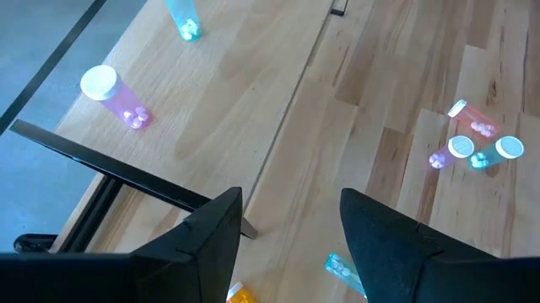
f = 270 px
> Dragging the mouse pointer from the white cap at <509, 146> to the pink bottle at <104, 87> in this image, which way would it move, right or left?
left
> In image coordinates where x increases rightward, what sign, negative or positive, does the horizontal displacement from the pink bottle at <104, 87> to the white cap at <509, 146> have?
positive
